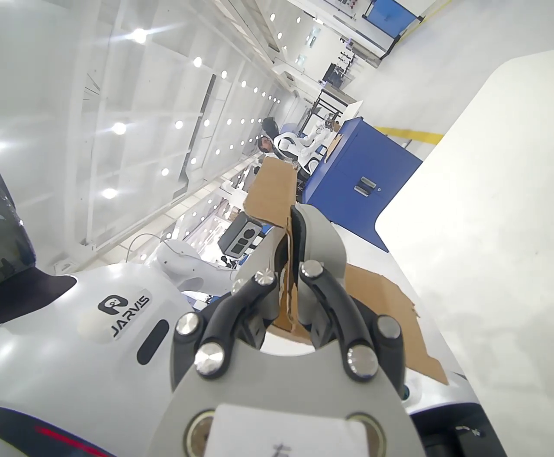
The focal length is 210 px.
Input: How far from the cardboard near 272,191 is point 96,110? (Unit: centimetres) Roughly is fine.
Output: 430 centimetres.
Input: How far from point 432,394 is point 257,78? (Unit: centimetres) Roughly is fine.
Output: 786 centimetres.
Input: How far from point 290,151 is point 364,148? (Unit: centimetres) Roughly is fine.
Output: 111 centimetres.
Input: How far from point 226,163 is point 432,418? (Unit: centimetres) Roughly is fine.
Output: 699 centimetres.
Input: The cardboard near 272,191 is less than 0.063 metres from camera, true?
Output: No.
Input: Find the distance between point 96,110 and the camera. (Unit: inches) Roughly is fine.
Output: 113 inches.
